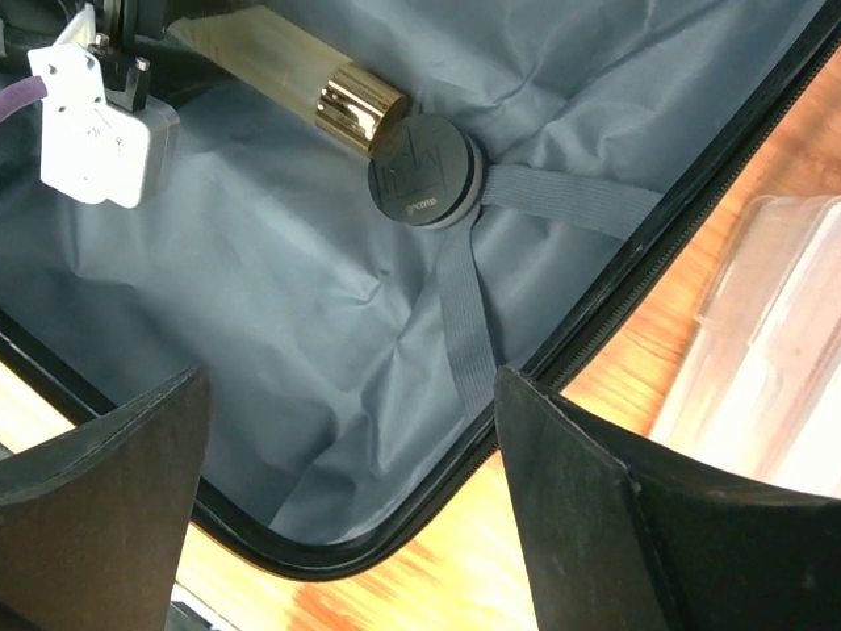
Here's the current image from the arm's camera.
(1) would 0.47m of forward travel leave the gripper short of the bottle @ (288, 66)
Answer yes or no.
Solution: No.
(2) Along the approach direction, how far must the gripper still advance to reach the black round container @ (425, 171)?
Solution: 17.8cm in the pointing direction.
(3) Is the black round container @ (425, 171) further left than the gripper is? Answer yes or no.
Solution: No.
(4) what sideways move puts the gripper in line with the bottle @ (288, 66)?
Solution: It comes to 3.2cm left.
